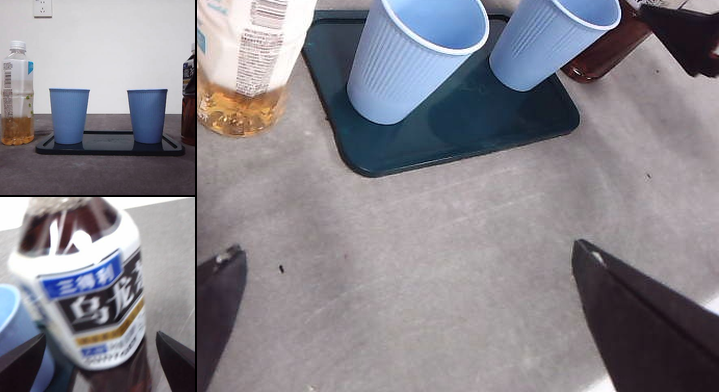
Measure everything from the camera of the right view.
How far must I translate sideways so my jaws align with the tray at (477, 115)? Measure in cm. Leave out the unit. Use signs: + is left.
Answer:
-6.1
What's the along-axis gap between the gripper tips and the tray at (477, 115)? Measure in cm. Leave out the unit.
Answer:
31.5
